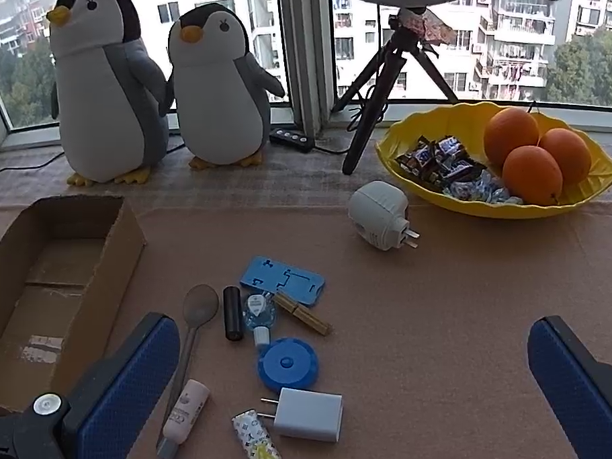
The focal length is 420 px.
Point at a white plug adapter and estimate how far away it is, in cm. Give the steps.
Pixel: (378, 204)
Opposite edges: (369, 183), (391, 248)
Size in pixels = √((391 − 369)² + (248 − 183)²) = 69 px
True size ≈ 6.8 cm
Distance from the camera = focal length × true size / size in pixels = 420 × 6.8 / 69 = 41.4 cm
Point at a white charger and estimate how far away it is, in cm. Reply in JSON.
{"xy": [303, 413], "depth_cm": 27.1}
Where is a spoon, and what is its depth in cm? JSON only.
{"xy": [199, 304], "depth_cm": 36.4}
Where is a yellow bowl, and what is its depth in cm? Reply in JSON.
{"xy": [464, 122], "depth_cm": 54.3}
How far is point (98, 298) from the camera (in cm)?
32.3
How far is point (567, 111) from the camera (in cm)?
62.2
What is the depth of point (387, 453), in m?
0.265
